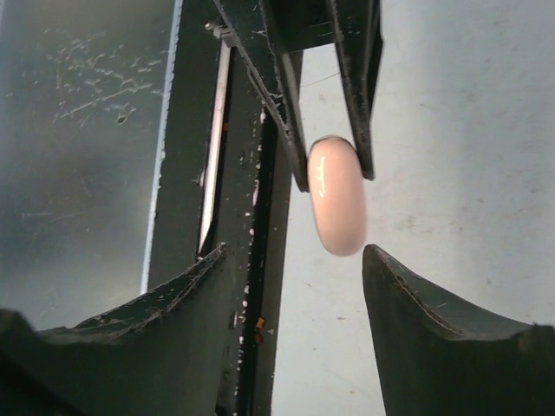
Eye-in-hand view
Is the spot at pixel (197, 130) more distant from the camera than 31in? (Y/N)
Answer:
N
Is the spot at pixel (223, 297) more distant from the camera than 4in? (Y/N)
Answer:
Y
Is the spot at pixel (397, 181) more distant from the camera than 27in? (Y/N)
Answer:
N
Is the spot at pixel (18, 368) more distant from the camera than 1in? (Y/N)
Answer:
Y
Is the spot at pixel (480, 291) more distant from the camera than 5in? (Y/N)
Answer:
Y
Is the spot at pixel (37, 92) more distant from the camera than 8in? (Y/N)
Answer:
Y
